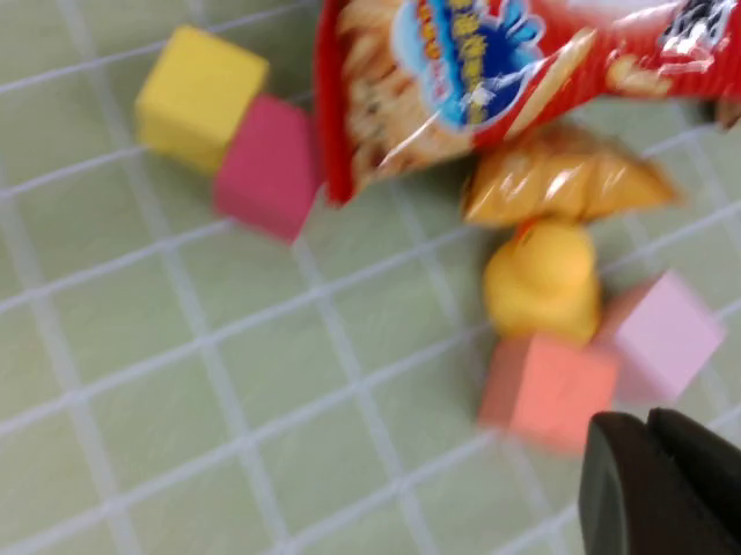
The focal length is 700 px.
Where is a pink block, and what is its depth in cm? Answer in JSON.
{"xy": [269, 168], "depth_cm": 25.6}
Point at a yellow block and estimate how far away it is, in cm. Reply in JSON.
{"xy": [199, 95], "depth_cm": 25.7}
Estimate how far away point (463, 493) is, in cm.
27.6
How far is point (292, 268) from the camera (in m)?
0.28
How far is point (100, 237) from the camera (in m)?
0.27
